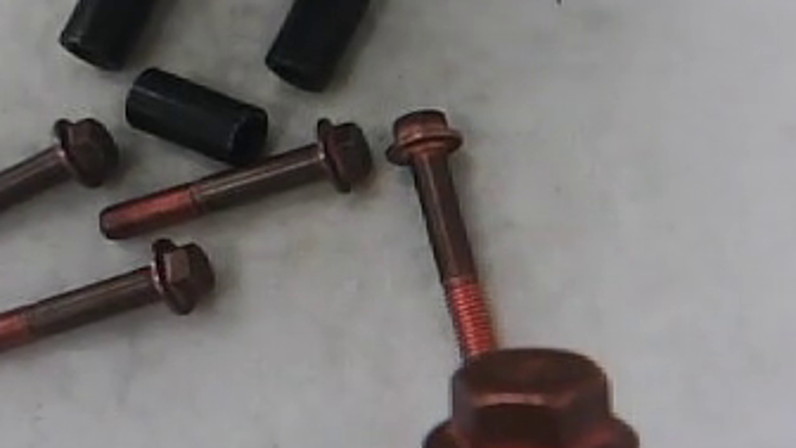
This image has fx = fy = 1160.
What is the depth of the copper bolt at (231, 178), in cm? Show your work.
Actual size: about 6.8 cm
Edge pixels: (124, 201), (368, 149)
Size in the image = sqrt((368 - 124)^2 + (201 - 149)^2) = 249 px
Distance = focal length * actual size / size in the image = 1160 * 6.8 / 249 = 31.7 cm
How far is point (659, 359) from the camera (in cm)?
29.1
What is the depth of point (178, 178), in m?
0.320
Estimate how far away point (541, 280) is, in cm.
30.1
